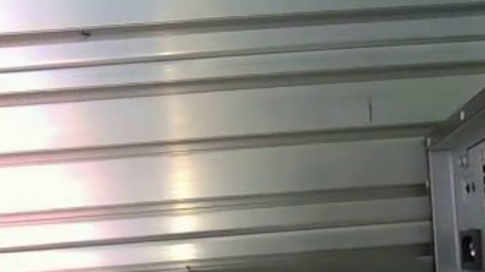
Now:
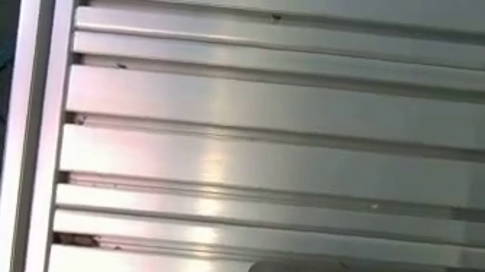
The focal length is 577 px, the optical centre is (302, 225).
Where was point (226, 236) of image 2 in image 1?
[70, 259]
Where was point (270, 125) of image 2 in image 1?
[93, 142]
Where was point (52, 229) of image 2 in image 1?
out of view
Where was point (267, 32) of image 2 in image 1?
[78, 51]
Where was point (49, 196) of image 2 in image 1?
out of view
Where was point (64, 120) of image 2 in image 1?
out of view
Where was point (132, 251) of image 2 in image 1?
out of view
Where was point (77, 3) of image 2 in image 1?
out of view
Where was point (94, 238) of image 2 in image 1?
out of view
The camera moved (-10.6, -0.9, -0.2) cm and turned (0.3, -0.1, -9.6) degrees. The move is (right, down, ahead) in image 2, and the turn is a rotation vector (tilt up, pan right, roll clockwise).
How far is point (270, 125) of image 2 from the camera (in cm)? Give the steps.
Match in image 1: (93, 142)
Lens distortion: small
With the camera's turn undone = (93, 142) rotated by (-0.3, 0.1, 9.6) degrees = (111, 112)
Disparity in x = 111 - 270 = -159 px
Pixels from centre = 111 - 302 = -191 px
Depth = (focal length × move right - pixels from centre × move ahead) / disparity = (577 × (-10.6) - (-191) × (-0.2)) / (-159) = (-6116.2 - 38.2) / (-159) = -6154.4 / (-159) = 38.7 cm
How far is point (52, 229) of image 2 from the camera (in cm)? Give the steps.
Match in image 1: out of view, so can't triangulate
Estimated depth ≈ 38.0 cm
